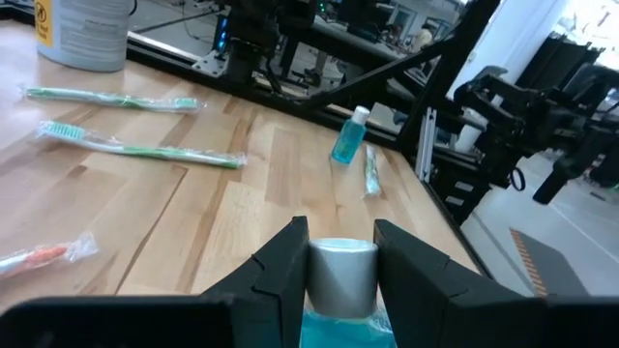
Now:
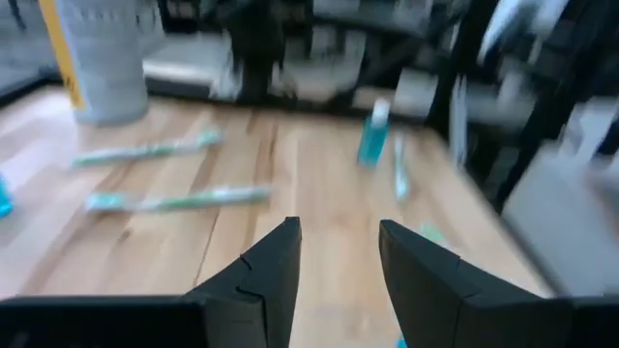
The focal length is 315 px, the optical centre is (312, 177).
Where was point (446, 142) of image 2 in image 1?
[411, 164]
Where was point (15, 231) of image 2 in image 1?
out of view
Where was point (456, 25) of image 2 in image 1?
[435, 61]
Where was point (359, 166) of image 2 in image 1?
[332, 162]
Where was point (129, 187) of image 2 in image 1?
[91, 128]
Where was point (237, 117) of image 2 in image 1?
[216, 97]
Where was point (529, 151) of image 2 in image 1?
[480, 190]
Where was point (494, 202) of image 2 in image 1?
[453, 219]
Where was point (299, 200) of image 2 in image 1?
[271, 178]
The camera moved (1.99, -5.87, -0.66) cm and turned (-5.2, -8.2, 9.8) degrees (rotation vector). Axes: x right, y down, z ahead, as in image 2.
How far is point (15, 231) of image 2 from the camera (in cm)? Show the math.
In image 1: out of view, so can't triangulate
Depth ≈ 29.8 cm
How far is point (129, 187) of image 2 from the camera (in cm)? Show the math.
In image 1: (91, 128)
Lens distortion: small
Without the rotation = (91, 128) rotated by (5.2, 8.2, -9.8) degrees = (143, 136)
Disparity in y = 136 - 187 = -51 px
Pixels from centre = 136 - 177 = -41 px
Depth = (focal length × move down - pixels from centre × move ahead) / disparity = (315 × (-5.87) - (-41) × (-0.66)) / (-51) = (-1849.05 - 27.06) / (-51) = -1876.11 / (-51) = 36.8 cm
